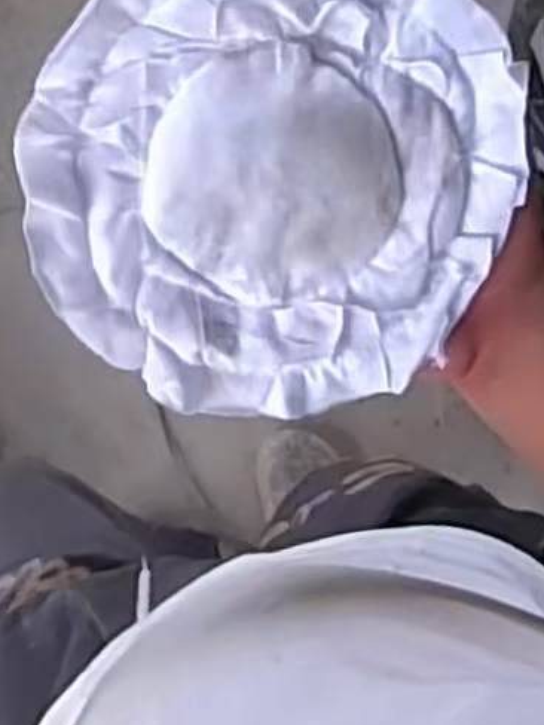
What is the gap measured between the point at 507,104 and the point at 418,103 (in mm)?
30

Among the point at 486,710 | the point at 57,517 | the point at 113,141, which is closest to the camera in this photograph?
the point at 486,710

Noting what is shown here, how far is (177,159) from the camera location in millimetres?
368

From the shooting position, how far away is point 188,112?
1.204ft

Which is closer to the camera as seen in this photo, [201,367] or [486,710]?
[486,710]

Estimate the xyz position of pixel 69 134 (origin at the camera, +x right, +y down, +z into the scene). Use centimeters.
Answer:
(-6.7, -7.6, 37.3)

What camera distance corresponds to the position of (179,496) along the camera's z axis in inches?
55.55

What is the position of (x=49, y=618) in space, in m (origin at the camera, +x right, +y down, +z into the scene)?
(-0.131, 0.151, 0.645)

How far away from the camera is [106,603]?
2.082ft

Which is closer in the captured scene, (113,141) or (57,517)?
(113,141)

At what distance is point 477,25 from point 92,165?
0.134 meters

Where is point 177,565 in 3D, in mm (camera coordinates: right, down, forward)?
(-60, 128, 694)

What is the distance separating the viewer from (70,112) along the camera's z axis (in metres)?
0.374

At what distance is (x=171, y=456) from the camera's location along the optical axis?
140.1 cm

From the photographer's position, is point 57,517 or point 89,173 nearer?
point 89,173

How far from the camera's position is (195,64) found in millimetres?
368

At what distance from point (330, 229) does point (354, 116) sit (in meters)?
0.038

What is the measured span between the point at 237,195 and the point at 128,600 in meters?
0.339

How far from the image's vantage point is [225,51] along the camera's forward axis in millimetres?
368

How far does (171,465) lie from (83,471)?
4.37 inches

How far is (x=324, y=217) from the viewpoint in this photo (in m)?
0.376

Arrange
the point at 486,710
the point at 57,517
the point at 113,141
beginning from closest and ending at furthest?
the point at 486,710 → the point at 113,141 → the point at 57,517

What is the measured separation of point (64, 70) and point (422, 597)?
236mm
